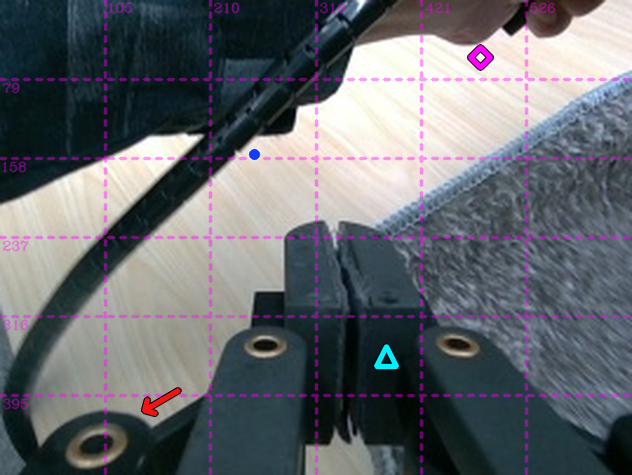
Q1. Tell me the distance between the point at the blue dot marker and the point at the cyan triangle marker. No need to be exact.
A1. Roughly 276 millimeters.

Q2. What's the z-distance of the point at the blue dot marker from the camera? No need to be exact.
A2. Roughly 339 millimeters.

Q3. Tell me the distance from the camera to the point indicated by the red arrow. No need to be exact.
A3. Roughly 222 millimeters.

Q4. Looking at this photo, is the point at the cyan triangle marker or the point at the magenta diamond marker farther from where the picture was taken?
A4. The point at the magenta diamond marker.

